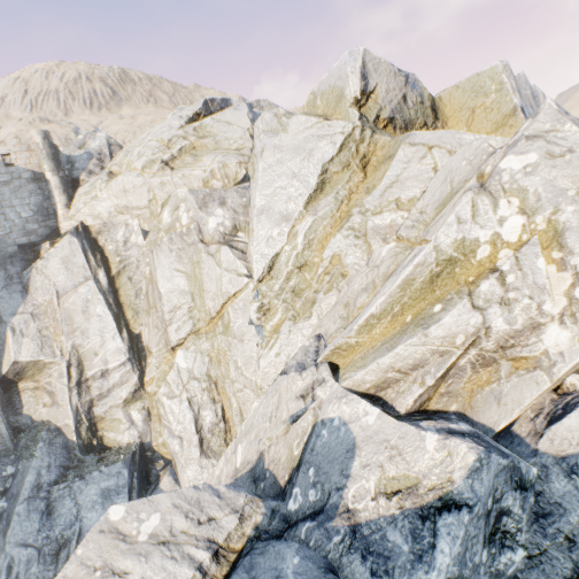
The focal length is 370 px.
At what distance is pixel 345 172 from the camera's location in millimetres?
15415

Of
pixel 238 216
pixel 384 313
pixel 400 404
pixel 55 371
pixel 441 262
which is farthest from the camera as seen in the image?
pixel 55 371

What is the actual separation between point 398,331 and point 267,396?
15.8 feet

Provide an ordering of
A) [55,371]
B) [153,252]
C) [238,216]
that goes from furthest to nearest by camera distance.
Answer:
1. [55,371]
2. [153,252]
3. [238,216]

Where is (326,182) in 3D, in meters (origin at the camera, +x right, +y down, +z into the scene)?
(1.53, -4.31, 15.35)

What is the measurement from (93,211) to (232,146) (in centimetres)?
948

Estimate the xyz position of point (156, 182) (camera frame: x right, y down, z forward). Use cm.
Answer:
(-752, -601, 2147)

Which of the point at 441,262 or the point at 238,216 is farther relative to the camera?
the point at 238,216

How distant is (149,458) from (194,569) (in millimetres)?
13960

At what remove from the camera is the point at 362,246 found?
44.3ft

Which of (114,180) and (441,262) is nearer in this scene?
(441,262)

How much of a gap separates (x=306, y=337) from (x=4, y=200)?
70.3 ft

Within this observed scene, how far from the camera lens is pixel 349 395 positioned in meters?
7.94

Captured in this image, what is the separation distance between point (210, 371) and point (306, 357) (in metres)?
6.61

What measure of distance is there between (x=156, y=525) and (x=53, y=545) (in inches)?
575

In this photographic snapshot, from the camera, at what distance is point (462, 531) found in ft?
15.0

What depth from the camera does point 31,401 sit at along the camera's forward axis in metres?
21.2

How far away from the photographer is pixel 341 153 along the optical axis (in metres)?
15.3

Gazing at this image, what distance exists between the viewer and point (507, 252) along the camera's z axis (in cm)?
768

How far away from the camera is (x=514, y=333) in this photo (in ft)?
22.2

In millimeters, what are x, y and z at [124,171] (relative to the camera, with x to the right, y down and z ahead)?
(-10049, -7095, 23154)

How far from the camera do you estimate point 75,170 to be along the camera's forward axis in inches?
974
